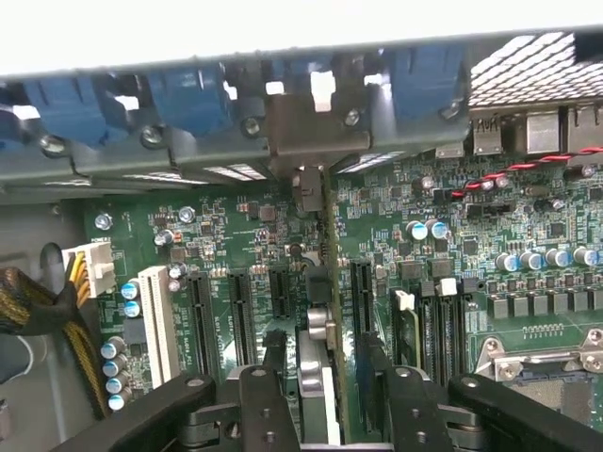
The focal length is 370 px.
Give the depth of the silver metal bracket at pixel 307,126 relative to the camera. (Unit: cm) 7.6 cm
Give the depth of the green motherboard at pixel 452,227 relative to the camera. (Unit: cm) 18.9 cm
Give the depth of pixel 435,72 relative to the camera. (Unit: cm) 6.1 cm
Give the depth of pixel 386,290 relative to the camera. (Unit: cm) 19.0 cm
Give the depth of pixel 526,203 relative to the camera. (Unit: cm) 18.8 cm
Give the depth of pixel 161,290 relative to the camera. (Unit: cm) 17.8 cm
